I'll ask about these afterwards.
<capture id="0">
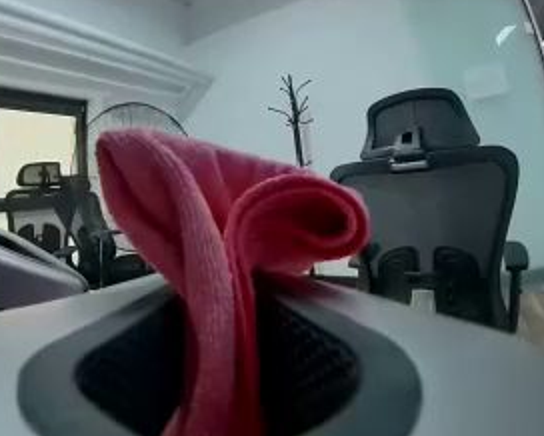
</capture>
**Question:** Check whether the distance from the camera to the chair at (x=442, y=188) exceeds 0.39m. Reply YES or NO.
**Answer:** YES

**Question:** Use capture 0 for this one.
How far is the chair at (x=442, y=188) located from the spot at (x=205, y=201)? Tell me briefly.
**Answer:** Close to 0.85m.

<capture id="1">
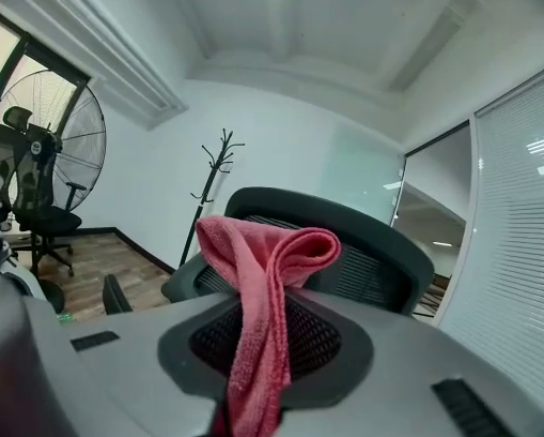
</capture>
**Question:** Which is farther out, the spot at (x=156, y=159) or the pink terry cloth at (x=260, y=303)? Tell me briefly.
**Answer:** The farther one is the spot at (x=156, y=159).

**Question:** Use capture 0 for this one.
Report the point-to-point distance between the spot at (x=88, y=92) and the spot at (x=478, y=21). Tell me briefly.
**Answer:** I get 3.24m.

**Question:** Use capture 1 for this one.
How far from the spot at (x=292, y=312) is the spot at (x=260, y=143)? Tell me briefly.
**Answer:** Close to 1.78m.

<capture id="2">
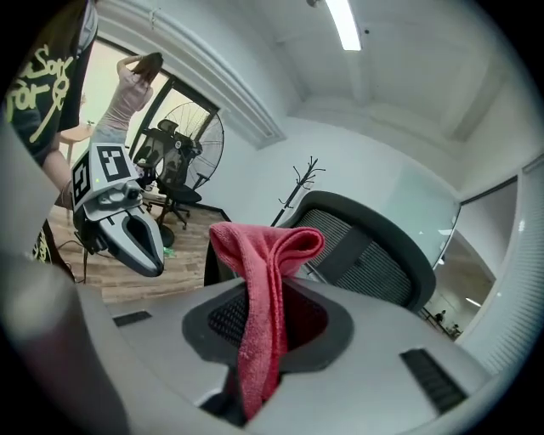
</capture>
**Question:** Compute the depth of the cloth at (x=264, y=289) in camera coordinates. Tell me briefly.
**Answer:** It's 0.08m away.

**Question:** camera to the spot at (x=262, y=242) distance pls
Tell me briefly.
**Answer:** Depth: 0.10m.

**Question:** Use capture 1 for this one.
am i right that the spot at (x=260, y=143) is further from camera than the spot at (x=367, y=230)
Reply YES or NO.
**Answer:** YES

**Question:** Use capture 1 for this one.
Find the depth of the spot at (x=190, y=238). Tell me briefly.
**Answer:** 1.52m or so.

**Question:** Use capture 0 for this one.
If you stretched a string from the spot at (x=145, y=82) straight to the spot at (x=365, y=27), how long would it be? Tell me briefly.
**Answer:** approx 2.13m

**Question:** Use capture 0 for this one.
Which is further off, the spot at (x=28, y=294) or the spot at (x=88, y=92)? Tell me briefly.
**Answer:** Probably the spot at (x=88, y=92).

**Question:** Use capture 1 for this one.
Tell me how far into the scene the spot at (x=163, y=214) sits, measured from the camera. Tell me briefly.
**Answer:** Close to 1.75m.

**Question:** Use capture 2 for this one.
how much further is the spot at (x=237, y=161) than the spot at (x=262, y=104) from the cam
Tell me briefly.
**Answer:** Something like 0.93m.

